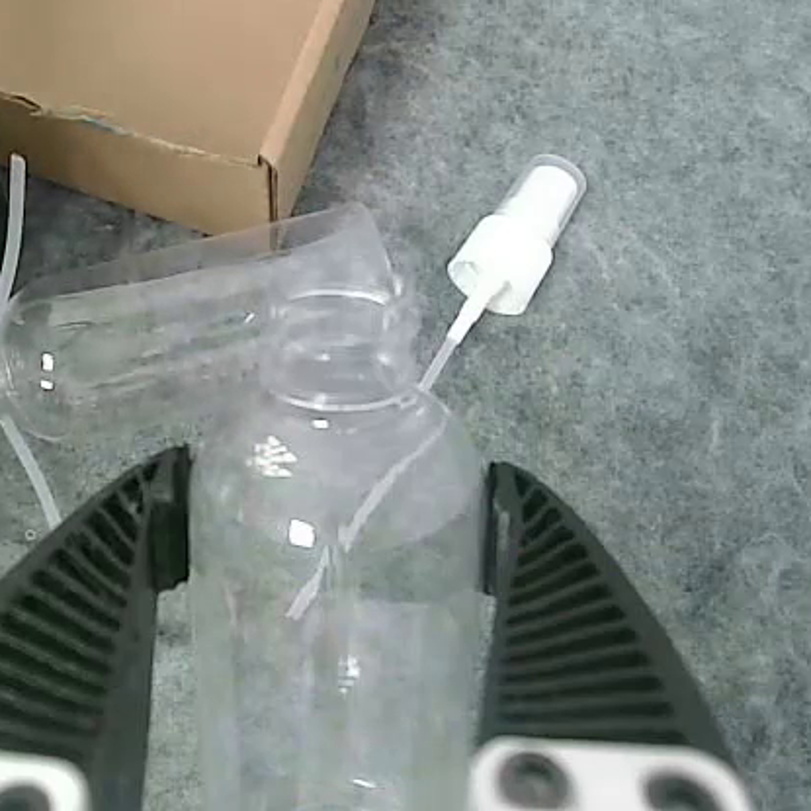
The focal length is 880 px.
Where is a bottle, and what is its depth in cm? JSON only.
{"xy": [296, 600], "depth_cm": 13.2}
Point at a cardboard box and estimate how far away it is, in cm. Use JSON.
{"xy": [147, 34], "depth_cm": 27.5}
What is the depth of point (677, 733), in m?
0.080
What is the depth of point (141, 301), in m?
0.219
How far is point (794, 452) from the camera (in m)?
0.238
